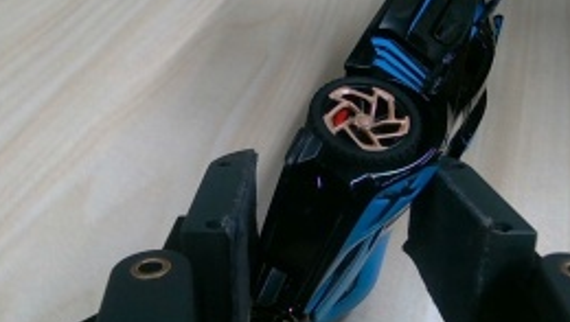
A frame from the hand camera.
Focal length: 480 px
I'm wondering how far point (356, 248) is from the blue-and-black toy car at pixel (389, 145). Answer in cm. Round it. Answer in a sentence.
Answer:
In the real scene, the blue-and-black toy car at pixel (389, 145) and point (356, 248) are separated by 2cm, point to point.
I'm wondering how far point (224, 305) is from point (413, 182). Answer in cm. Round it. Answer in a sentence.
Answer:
In the real scene, point (413, 182) and point (224, 305) are separated by 4cm, point to point.
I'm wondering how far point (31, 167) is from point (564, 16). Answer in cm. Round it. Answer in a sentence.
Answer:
In the real scene, point (564, 16) and point (31, 167) are separated by 25cm, point to point.
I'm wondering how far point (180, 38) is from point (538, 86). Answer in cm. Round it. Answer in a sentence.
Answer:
In the real scene, point (538, 86) and point (180, 38) are separated by 15cm, point to point.
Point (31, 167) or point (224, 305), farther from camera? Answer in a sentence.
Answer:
As for point (31, 167) and point (224, 305), the farther away is point (31, 167).
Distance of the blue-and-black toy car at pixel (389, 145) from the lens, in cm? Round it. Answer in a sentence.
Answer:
The camera is separated from the blue-and-black toy car at pixel (389, 145) by 9cm.
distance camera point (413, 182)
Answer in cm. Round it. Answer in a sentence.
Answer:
The z-distance from the camera to point (413, 182) is 9cm.
